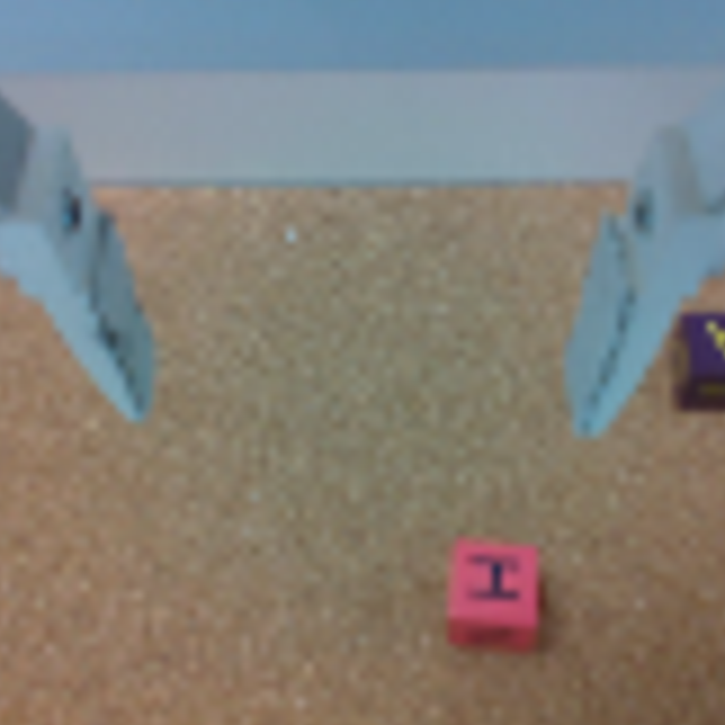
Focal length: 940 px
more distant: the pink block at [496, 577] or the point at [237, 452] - the point at [237, 452]
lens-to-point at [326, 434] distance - 46.4 cm
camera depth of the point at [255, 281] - 51.8 cm
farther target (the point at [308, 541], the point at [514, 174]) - the point at [514, 174]
